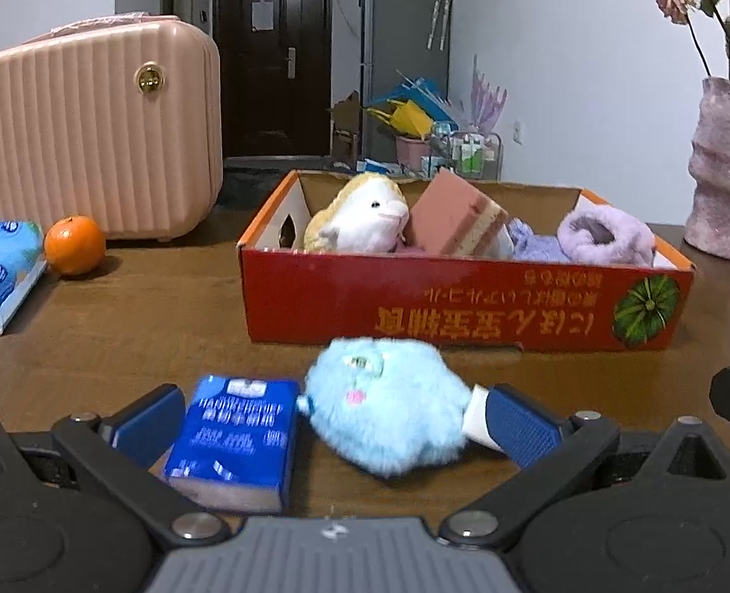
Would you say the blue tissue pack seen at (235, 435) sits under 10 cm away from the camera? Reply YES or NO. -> NO
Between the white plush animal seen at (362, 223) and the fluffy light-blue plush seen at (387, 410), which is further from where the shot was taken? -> It would be the white plush animal.
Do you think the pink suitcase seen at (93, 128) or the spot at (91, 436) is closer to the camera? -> The spot at (91, 436) is closer.
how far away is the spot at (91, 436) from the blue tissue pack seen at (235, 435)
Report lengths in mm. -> The distance is about 127 mm.
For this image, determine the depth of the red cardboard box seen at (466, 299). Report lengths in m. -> Looks like 0.298 m.
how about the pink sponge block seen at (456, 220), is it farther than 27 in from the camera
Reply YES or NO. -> NO
